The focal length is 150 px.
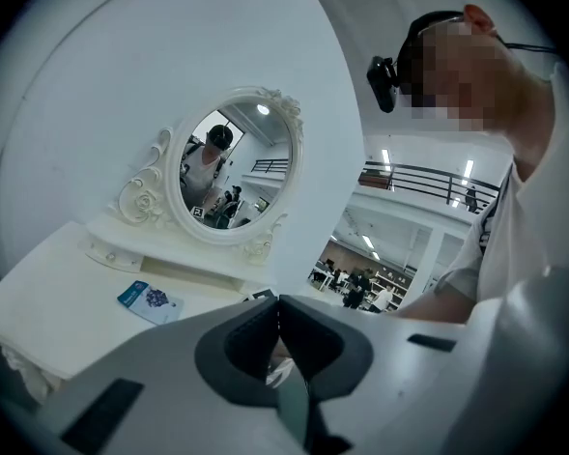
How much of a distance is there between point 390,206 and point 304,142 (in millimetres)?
2719

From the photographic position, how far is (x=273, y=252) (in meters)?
0.773

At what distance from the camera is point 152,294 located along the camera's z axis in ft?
0.920

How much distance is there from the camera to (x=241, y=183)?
58.4 centimetres

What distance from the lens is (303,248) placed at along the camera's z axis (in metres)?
0.959

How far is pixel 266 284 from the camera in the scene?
24.95 inches

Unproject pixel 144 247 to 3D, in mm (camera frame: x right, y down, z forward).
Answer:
(-381, 59, 301)

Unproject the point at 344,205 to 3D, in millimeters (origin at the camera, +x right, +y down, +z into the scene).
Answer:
(495, -182, 1152)

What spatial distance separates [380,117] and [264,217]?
4890 millimetres

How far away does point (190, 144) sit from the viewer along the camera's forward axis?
394 mm

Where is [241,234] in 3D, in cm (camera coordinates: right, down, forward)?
(-18.8, 3.0, 61.3)

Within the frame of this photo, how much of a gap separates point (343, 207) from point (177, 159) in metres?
1.142

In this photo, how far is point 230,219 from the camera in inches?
23.35

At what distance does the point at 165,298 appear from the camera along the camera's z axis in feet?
0.988

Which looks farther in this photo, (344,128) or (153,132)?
(344,128)

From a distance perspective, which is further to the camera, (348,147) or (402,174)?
(402,174)

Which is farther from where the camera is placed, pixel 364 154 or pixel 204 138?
pixel 364 154

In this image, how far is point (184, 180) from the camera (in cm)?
42.2

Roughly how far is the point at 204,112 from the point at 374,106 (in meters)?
4.882

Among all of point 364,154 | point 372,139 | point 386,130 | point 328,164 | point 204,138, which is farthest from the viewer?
point 372,139

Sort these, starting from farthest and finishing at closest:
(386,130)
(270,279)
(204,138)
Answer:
1. (386,130)
2. (270,279)
3. (204,138)

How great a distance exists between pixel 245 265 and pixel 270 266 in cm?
15.9

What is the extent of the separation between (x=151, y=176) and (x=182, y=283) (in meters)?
0.359
